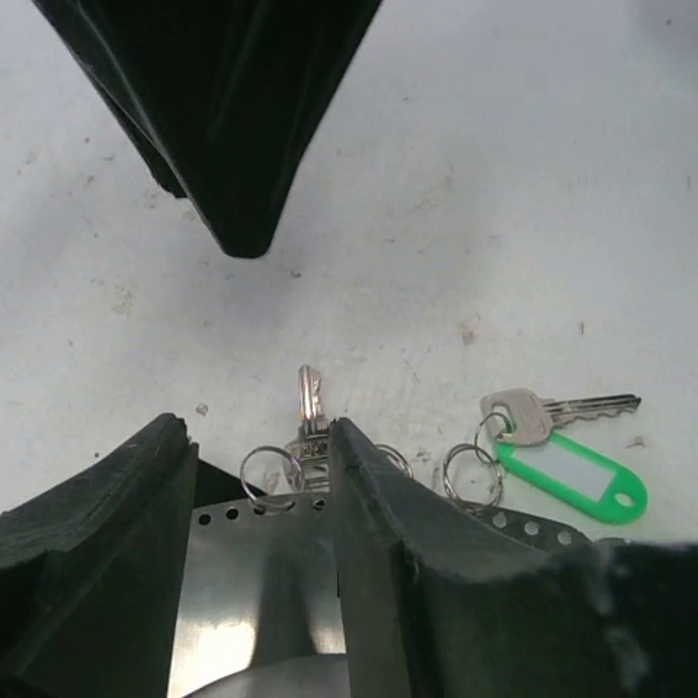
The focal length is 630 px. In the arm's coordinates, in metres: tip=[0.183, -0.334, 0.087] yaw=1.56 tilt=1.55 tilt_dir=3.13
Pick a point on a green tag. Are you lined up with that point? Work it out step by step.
Green tag: pixel (564, 468)
Where the gripper would land if it went straight down: (300, 544)
Gap right in the picture ≈ 0.090 m
Gap up in the picture ≈ 0.022 m
Picture right, in the arm's axes = (cos(yaw), sin(yaw)) = (cos(1.56), sin(1.56)) = (0.011, 1.000)
Picture up, in the arm's axes = (-sin(yaw), cos(yaw)) = (-1.000, 0.011)
Move = gap right × picture right + gap up × picture up = 0.090 × (0.011, 1.000) + 0.022 × (-1.000, 0.011) = (-0.021, 0.090) m
Goal = tip + move = (0.183, -0.334) + (-0.021, 0.090) = (0.162, -0.244) m
Length of the move = √((-0.021)² + 0.090²) = 0.092 m
Lined up (within 0.02 m)? 0.092 ≥ 0.02, so no
